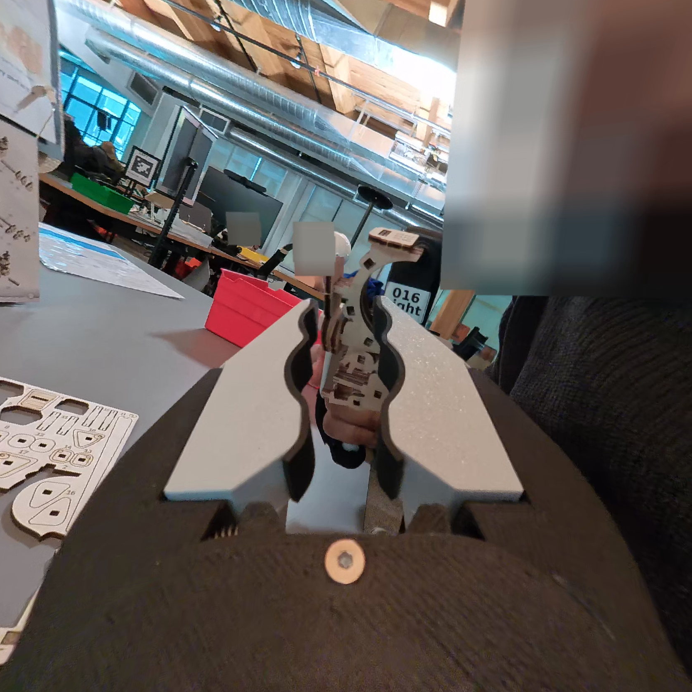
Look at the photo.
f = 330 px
I'd like to know which is nearer the camera: pixel x=77, y=187 or pixel x=224, y=639. Format: JSON -> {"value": "pixel x=224, y=639"}
Looking at this photo, what's the depth of pixel x=230, y=678? Answer in centimeters. Format: JSON -> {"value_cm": 4.2}
Is pixel x=687, y=609 out past 6 centimeters from the camera? Format: JSON -> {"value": true}
41 centimeters — is pixel x=678, y=325 closer than that to the camera? Format: JSON -> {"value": true}
Let me check the distance from pixel x=77, y=187 to pixel x=224, y=639. Answer in centimeters. Format: JSON -> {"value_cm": 280.8}
Of the two, pixel x=99, y=347 and pixel x=222, y=352, which one is farther back? Format: JSON -> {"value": "pixel x=222, y=352"}
